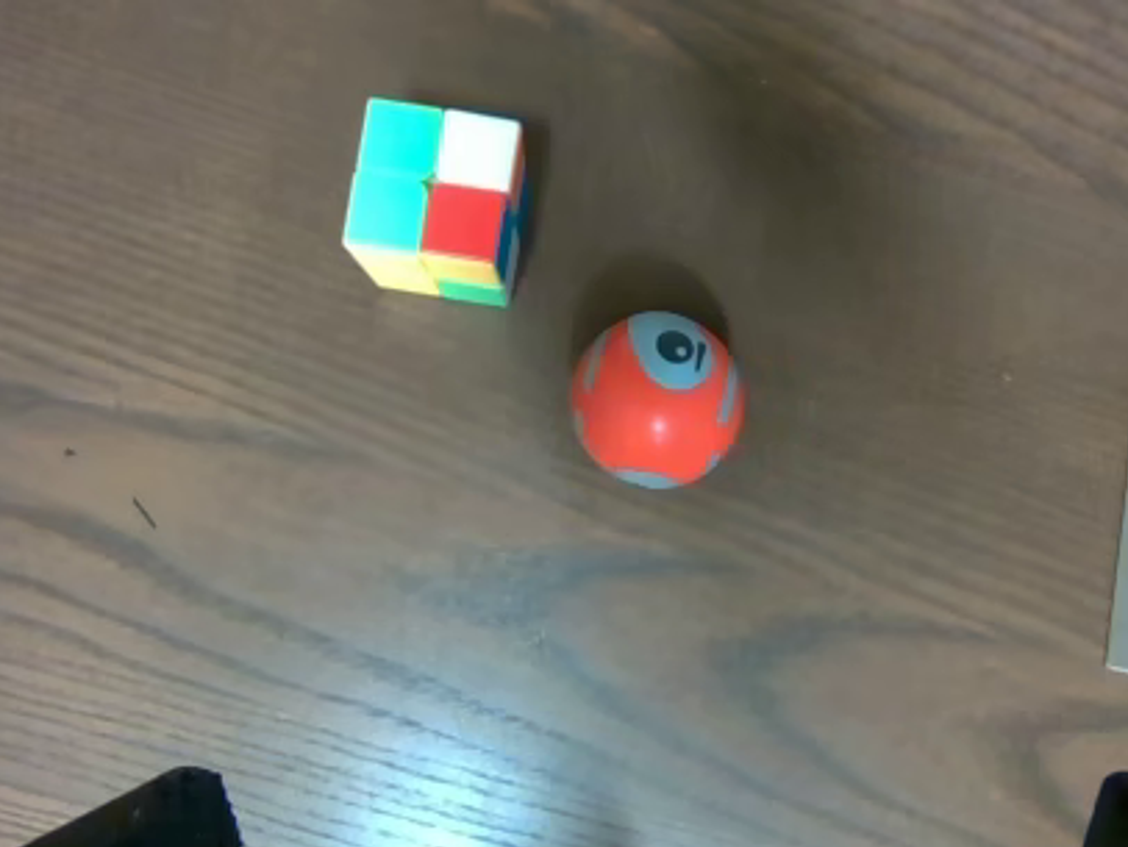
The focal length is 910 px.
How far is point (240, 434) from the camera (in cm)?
32.8
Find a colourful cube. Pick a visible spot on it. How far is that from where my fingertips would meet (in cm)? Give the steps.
Where the fingertips would meet: at (636, 820), depth ≈ 9.5 cm
Colourful cube: at (437, 193), depth ≈ 28.8 cm
Forward = object depth - fingertip depth = 28.8 - 9.5 = 19.3 cm
Right of the fingertips ≈ -6.5 cm
Down from the fingertips ≈ -13.2 cm
Total distance = √(forward² + right² + down²) = √(19.3² + (-6.5)² + (-13.2)²) = 24.3 cm
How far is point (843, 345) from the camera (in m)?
0.346
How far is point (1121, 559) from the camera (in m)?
0.349
